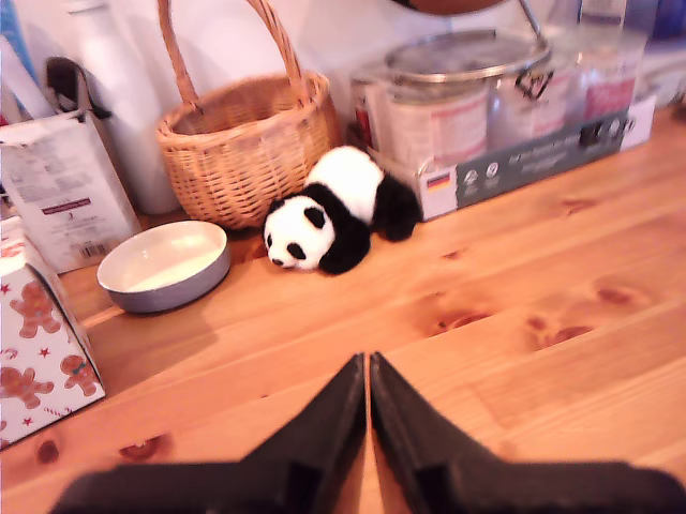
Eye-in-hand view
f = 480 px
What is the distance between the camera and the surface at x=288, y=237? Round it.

45 cm

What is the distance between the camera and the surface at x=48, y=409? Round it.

34 cm

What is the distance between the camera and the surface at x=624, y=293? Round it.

38 cm

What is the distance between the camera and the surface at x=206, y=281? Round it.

45 cm

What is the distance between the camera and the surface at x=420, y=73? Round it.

51 cm

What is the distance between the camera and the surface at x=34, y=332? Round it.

32 cm

